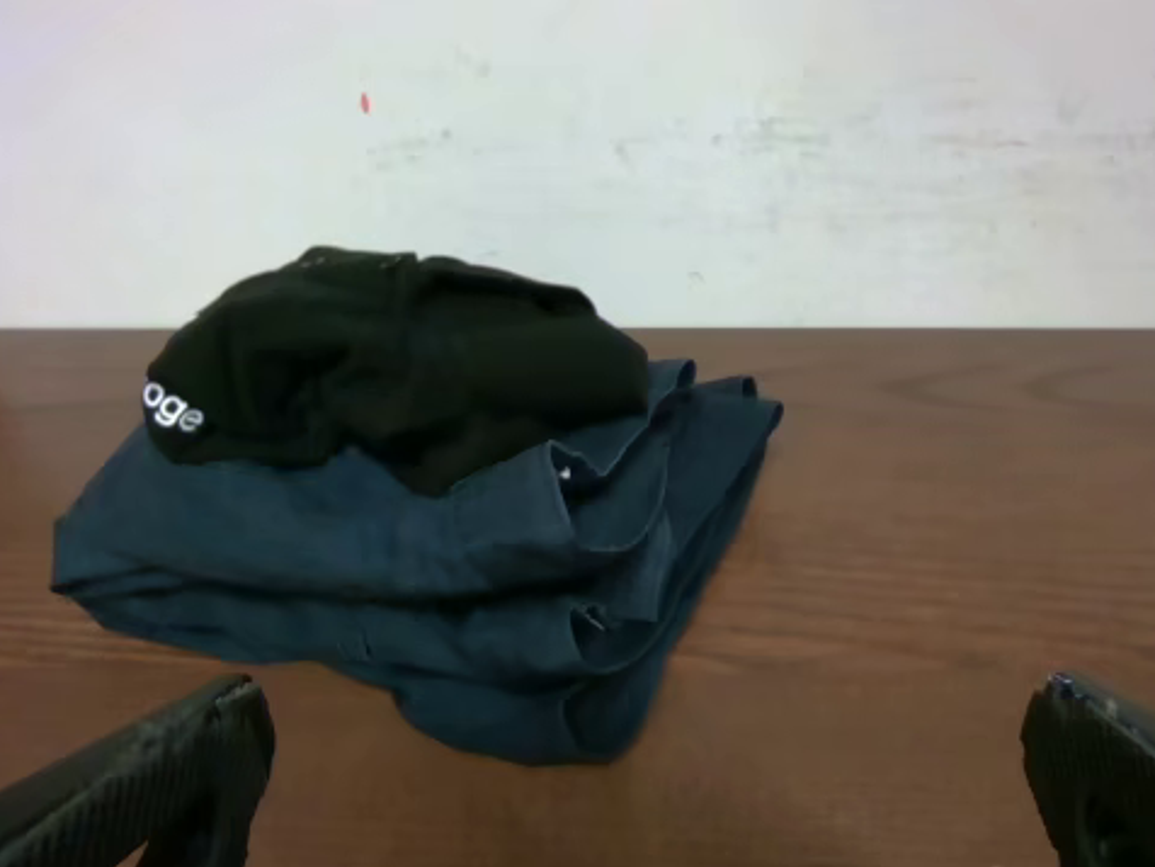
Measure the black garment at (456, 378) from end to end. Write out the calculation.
Physical span ≈ 19.9 cm
Opposite edges: (170, 341), (644, 403)
Apparent span = √((644 - 170)² + (403 - 341)²) = 478 px
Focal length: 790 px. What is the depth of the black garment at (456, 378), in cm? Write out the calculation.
Distance from the camera = focal length · physical span / apparent span = 790 · 19.9 / 478 = 32.9 cm
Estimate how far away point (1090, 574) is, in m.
0.371
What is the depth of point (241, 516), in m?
0.290
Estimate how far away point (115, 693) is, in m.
0.315
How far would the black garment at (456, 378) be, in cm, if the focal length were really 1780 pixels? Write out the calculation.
Distance from the camera = focal length · physical span / apparent span = 1780 · 19.9 / 478 = 74.1 cm
